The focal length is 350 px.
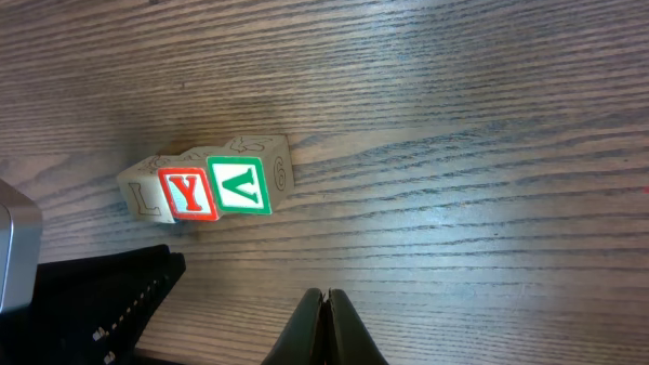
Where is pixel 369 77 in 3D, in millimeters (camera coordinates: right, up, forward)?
(20, 46, 155)

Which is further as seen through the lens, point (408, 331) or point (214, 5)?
point (408, 331)

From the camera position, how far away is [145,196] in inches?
7.45

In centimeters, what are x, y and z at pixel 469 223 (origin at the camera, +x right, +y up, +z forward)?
(7.1, -2.0, 17.1)

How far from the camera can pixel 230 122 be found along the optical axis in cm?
18.7

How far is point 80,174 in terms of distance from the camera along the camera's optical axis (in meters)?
0.245

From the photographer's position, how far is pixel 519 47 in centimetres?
13.3

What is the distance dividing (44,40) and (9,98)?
0.063m

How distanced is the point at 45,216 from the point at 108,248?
61 mm

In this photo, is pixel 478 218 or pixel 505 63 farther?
pixel 478 218

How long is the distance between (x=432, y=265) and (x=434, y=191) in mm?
45

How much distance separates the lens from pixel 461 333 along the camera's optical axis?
20.3cm

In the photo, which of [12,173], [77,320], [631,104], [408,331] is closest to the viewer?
[631,104]

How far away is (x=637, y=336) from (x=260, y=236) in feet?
0.660

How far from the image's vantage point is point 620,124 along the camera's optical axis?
134 mm

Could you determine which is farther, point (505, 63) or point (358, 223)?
point (358, 223)

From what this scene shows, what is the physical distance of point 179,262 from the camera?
0.222 m

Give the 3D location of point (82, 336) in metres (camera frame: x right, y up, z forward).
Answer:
(-0.111, -0.071, 0.161)

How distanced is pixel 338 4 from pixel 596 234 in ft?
0.495

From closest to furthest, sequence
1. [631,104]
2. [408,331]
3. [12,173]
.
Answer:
[631,104]
[408,331]
[12,173]

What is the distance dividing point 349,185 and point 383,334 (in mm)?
105

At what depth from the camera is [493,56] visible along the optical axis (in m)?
0.137

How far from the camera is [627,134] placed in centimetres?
13.4
